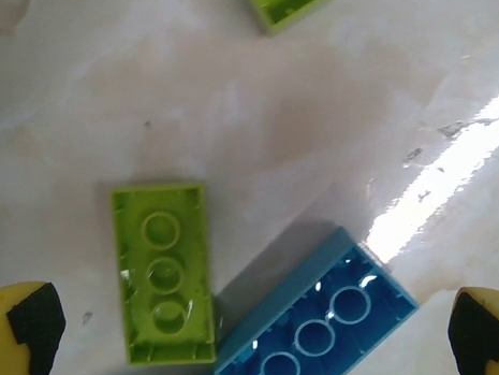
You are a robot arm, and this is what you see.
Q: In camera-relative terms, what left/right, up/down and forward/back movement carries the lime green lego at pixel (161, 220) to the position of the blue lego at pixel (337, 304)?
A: right by 6.0 cm, down by 2.8 cm and back by 0.5 cm
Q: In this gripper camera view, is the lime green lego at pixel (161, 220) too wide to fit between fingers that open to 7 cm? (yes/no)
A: no
